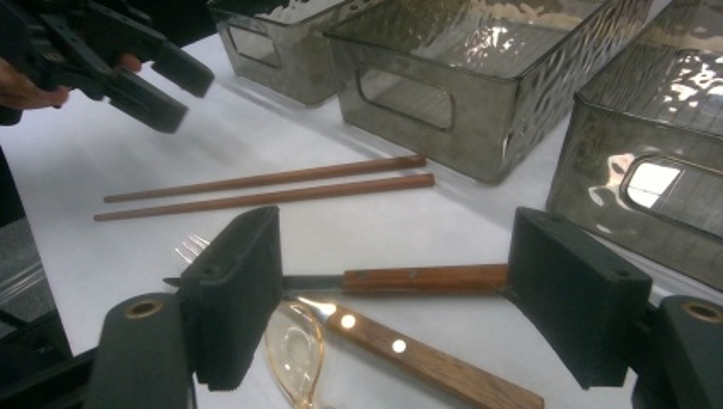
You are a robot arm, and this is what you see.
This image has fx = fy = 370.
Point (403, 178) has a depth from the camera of 25.7 cm.
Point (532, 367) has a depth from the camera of 16.4 cm.
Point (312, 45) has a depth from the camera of 31.2 cm.
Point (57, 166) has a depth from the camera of 33.7 cm.
